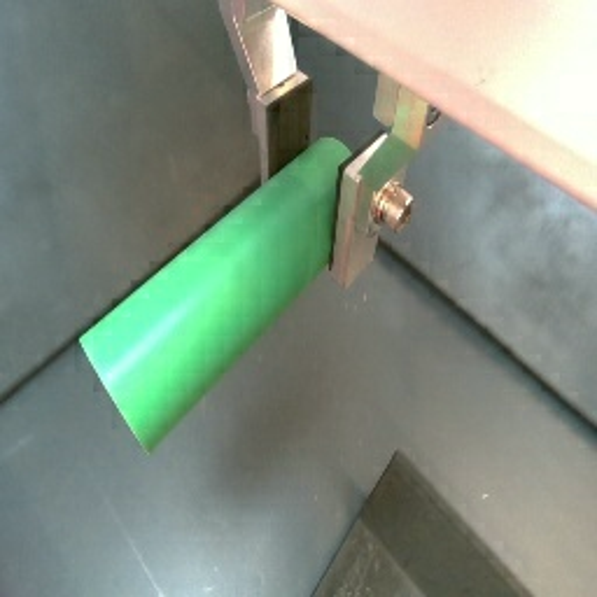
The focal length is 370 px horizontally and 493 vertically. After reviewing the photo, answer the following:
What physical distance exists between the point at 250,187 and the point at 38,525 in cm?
24.4

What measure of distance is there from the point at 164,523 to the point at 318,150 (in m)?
0.185

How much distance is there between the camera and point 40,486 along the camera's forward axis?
22.5 cm

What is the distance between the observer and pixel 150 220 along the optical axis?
28.8 cm

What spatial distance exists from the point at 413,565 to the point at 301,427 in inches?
3.54

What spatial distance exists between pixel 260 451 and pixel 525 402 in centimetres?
19.5

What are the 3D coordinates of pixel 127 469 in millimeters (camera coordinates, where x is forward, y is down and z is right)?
(231, 81, -105)

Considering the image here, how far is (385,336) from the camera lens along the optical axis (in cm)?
28.4

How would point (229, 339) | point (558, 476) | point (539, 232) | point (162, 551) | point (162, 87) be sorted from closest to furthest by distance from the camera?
point (229, 339) < point (162, 551) < point (558, 476) < point (539, 232) < point (162, 87)

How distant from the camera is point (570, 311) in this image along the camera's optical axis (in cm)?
25.6

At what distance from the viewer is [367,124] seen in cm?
31.8

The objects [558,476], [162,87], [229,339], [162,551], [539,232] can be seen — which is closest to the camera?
[229,339]

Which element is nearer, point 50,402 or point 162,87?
point 50,402

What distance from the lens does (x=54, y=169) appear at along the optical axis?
9.78 inches

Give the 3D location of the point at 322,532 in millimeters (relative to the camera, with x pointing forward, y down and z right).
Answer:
(221, 106, 19)

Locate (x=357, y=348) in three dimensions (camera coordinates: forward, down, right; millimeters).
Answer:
(278, 27, 51)

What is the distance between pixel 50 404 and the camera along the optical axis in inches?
9.72

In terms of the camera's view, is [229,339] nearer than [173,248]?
Yes

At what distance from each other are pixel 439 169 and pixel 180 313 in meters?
0.249

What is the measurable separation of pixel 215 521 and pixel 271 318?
0.133m

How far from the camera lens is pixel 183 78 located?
11.56 inches

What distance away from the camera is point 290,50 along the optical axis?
14.2 cm
